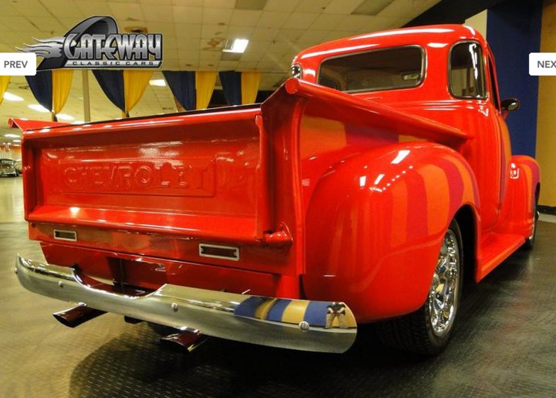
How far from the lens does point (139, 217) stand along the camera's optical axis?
1.75m

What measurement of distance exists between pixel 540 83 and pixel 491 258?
23.6ft

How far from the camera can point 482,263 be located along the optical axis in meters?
2.43

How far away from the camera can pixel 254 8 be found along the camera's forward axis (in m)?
8.54

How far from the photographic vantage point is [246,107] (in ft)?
4.62

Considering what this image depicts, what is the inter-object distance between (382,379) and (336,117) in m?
1.20

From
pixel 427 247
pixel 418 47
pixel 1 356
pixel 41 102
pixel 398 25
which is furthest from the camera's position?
pixel 41 102

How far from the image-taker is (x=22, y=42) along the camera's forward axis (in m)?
10.4

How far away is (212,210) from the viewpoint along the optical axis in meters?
1.57

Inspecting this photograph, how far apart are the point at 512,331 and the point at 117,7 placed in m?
8.82

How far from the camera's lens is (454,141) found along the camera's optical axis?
246cm

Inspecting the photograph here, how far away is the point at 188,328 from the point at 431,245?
1008 mm

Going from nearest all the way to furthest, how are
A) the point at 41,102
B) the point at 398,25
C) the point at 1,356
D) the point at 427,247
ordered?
the point at 427,247 < the point at 1,356 < the point at 398,25 < the point at 41,102

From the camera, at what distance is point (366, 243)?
1.42 m

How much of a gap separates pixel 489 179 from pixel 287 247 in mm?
1932

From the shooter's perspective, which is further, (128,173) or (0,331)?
(0,331)

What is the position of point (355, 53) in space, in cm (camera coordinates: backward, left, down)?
(-310, -59, -111)

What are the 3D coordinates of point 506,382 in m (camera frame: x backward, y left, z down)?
(-1.82, -1.02, 0.82)

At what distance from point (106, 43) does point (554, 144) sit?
389 inches

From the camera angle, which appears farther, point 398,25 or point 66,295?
point 398,25

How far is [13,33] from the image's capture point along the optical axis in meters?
9.76

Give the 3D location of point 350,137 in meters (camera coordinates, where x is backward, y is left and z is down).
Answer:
(-1.62, -0.29, -0.25)

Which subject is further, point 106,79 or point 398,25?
point 106,79
